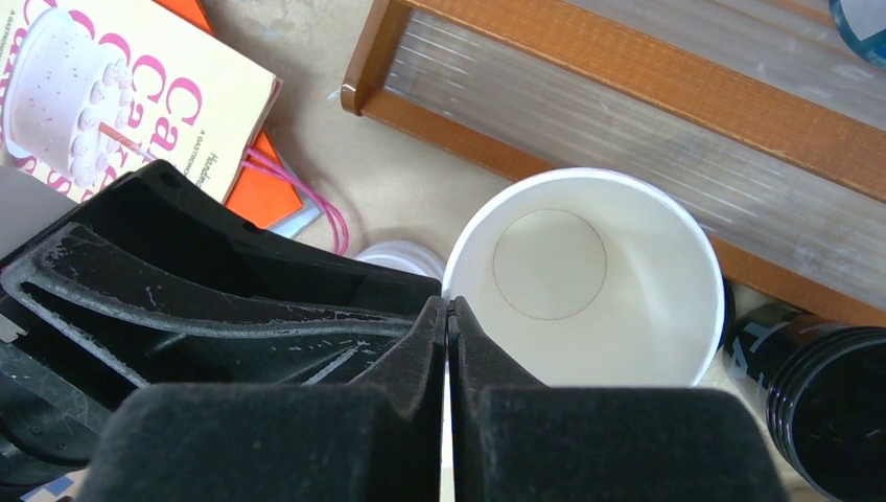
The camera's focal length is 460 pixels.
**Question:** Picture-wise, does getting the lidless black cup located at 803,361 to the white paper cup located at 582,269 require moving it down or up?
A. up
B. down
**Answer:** A.

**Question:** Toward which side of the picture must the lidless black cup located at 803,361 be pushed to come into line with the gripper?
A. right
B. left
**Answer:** B.

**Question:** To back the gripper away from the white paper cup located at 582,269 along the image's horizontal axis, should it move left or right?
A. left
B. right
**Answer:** A.

